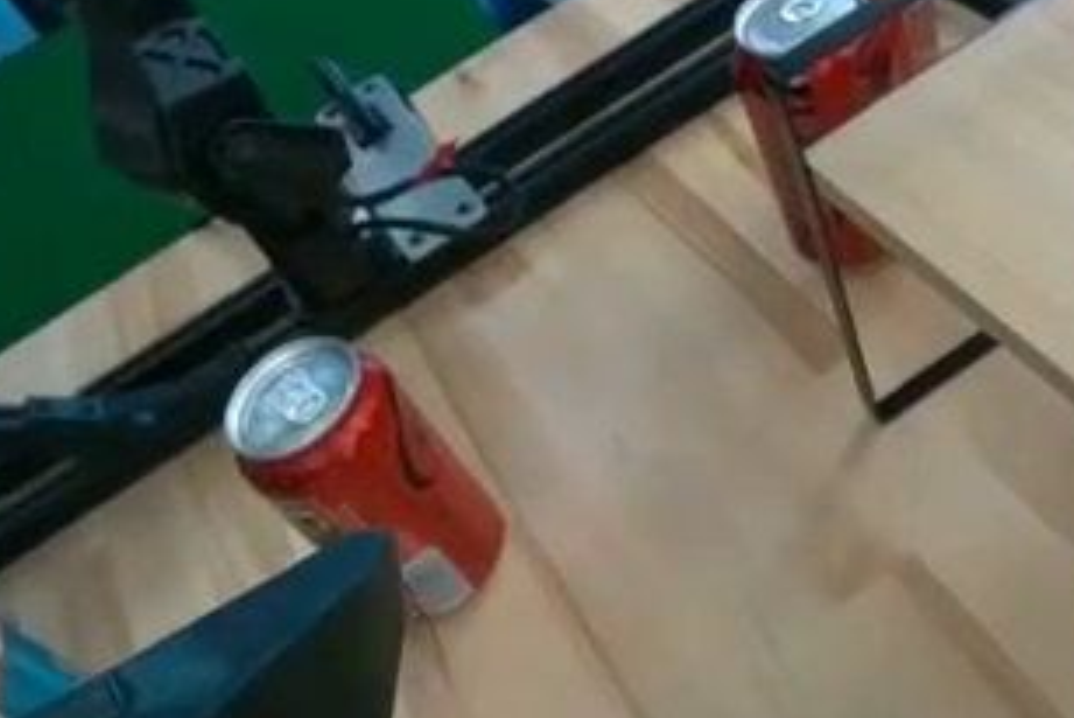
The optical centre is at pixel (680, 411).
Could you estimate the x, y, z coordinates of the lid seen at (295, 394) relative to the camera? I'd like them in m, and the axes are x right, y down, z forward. (-0.137, -0.002, 0.415)
